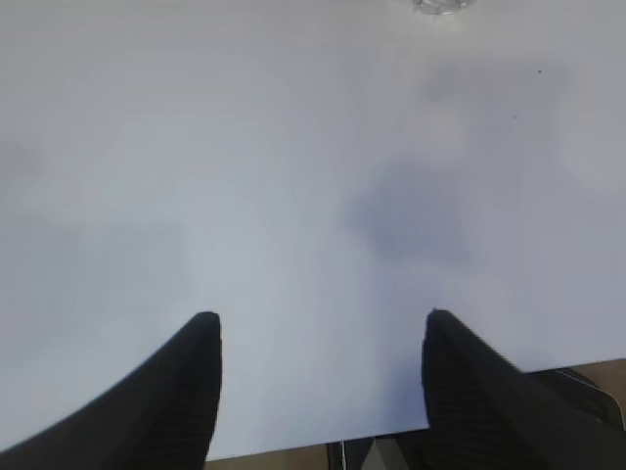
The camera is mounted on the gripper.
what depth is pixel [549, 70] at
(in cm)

Approx. 35.2 cm.

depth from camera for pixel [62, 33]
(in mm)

Approx. 350 mm.

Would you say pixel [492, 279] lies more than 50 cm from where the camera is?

No.

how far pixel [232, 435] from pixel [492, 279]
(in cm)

Approx. 19.7 cm.

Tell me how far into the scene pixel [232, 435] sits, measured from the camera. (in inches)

Approx. 12.0 in.

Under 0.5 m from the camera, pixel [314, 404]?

Yes.

